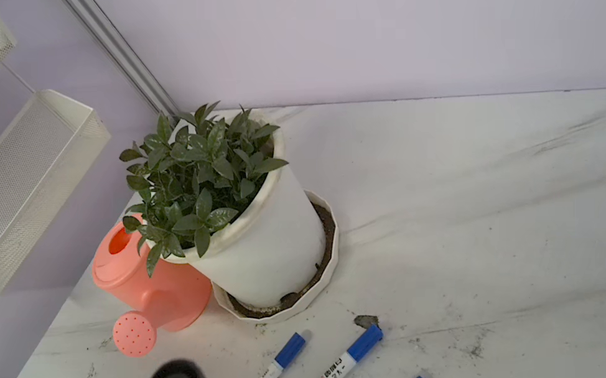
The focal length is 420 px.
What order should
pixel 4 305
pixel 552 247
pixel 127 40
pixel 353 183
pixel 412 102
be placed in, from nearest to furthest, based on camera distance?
pixel 552 247 < pixel 353 183 < pixel 412 102 < pixel 4 305 < pixel 127 40

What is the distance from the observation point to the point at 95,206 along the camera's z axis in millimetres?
732

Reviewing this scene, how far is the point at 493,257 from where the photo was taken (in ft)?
1.286

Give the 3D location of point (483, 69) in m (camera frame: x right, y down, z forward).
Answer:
(0.178, -0.110, 0.488)

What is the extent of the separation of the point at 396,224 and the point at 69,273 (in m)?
0.584

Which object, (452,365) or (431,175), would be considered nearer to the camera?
(452,365)

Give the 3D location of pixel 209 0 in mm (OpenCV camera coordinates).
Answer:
(-130, -233, 581)

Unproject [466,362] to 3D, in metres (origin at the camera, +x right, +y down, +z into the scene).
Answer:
(0.127, 0.130, 0.348)

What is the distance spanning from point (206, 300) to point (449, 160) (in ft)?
1.006

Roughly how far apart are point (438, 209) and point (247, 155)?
207 millimetres

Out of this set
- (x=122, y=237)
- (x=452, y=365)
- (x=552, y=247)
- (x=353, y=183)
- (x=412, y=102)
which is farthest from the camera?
(x=412, y=102)

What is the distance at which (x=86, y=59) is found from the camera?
2.313 ft

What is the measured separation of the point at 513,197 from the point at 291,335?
0.778ft

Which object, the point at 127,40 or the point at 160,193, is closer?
the point at 160,193

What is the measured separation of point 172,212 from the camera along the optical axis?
33.4 centimetres

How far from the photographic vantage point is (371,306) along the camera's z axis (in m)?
0.409

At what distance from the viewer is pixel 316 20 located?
1.740 ft

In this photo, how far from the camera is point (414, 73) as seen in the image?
0.527m

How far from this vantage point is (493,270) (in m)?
0.385

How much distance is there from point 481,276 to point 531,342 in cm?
6.3

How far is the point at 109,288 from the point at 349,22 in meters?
0.386

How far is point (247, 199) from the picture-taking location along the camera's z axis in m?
0.361

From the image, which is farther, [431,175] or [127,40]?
[127,40]
